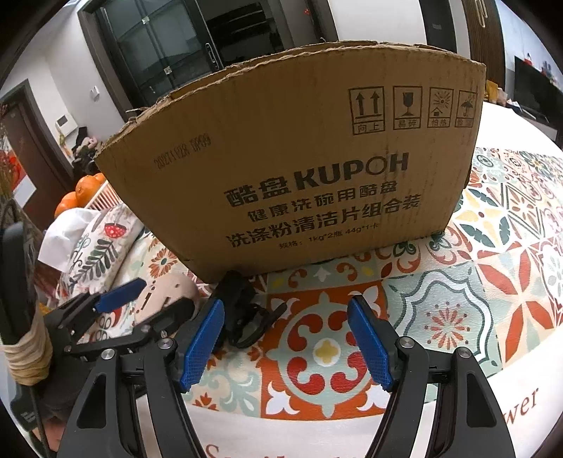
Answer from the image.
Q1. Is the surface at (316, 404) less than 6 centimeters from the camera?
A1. No

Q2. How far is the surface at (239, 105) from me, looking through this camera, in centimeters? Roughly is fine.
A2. Depth: 8 centimeters.

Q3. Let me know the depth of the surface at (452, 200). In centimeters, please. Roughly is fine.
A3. Depth: 13 centimeters.

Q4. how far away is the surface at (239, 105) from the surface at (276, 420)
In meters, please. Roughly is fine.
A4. ~0.18 meters

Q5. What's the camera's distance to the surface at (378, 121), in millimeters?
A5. The surface at (378, 121) sits about 83 millimeters away.

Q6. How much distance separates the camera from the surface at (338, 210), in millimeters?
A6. Roughly 129 millimeters.

